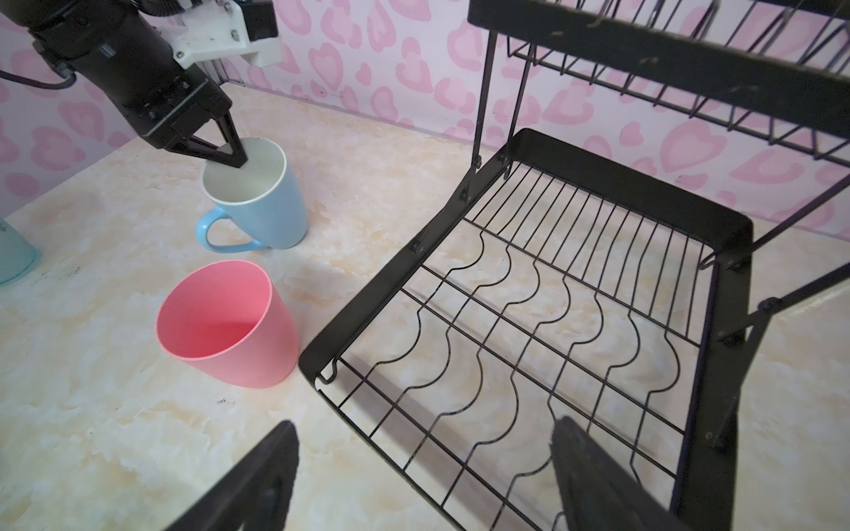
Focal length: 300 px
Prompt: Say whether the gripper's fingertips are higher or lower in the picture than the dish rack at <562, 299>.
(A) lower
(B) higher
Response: (A)

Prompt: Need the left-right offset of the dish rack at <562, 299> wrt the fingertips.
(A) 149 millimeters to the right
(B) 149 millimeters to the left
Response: (A)

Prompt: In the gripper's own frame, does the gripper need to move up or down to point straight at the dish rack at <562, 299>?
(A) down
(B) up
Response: (A)

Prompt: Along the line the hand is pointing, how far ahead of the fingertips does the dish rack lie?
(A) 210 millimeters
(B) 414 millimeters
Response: (A)

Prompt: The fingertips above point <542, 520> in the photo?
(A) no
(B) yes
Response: (B)

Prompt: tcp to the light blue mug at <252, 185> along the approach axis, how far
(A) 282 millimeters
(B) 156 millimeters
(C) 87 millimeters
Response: (A)

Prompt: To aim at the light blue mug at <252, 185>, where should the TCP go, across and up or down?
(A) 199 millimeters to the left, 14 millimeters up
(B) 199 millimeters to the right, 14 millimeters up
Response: (A)

